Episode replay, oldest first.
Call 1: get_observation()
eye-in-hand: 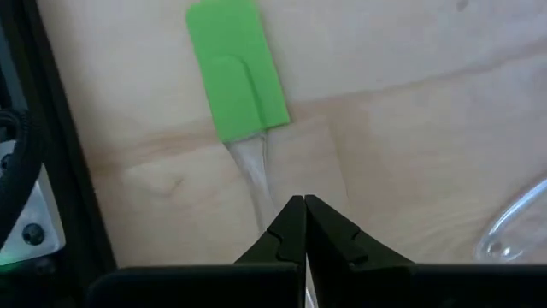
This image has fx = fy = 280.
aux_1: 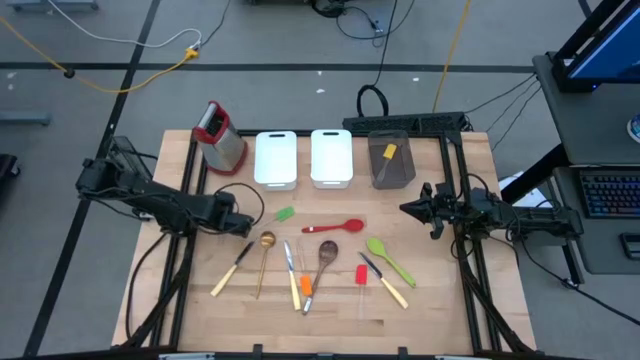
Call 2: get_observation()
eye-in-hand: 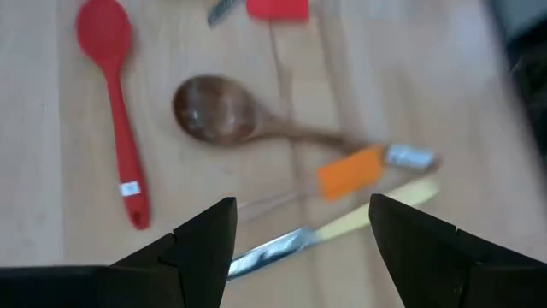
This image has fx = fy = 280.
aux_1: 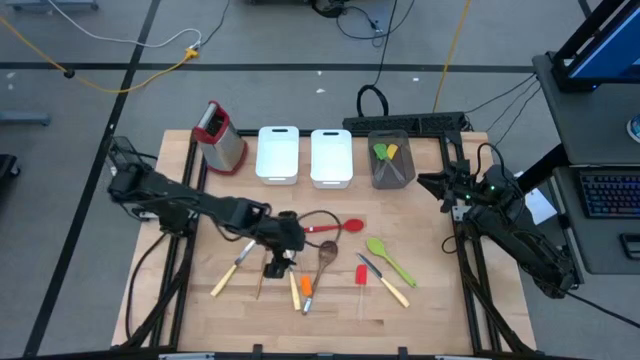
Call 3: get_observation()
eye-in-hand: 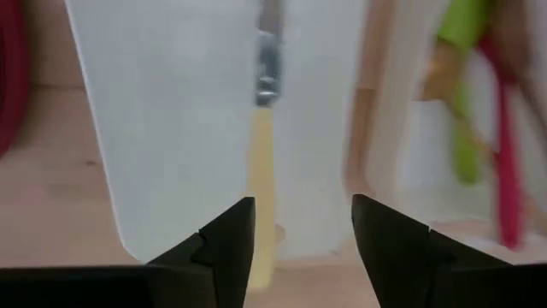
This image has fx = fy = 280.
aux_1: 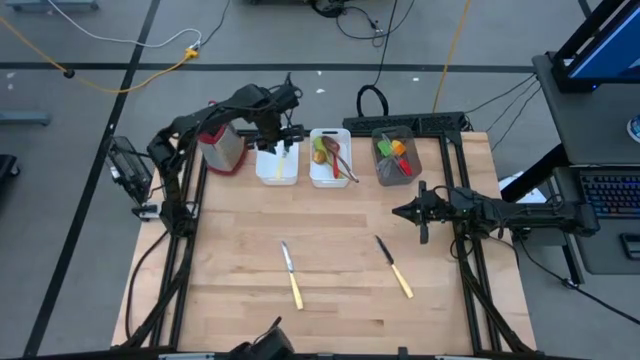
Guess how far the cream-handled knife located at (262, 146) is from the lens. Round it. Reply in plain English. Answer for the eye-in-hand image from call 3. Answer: About 23 cm from the camera.
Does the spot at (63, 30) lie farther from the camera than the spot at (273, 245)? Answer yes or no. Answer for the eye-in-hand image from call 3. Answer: No
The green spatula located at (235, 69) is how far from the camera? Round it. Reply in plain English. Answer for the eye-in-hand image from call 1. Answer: Looks like 13 cm.
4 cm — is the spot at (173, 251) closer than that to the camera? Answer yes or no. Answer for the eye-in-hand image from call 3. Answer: No
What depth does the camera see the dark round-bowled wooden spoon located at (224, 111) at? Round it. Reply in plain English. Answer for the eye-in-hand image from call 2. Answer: It's roughly 23 cm from the lens.
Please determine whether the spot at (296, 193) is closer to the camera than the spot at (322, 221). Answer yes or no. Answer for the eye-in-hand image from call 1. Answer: No
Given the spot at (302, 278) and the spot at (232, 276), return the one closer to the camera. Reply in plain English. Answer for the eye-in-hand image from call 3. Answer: That would be the spot at (232, 276).
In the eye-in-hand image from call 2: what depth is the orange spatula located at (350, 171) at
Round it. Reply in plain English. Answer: I'd say 23 cm.
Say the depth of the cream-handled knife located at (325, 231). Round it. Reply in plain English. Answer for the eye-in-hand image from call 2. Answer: Close to 22 cm.
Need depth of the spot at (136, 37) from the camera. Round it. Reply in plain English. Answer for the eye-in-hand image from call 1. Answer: It's about 14 cm away.
